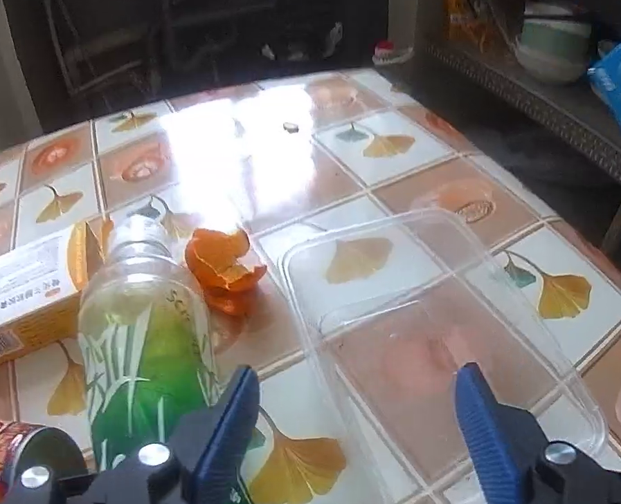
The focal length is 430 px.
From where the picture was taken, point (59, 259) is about 25.6 cm away.
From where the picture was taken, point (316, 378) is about 22.3 cm away.
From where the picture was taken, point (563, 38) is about 65.2 cm away.
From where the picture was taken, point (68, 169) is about 39.6 cm away.
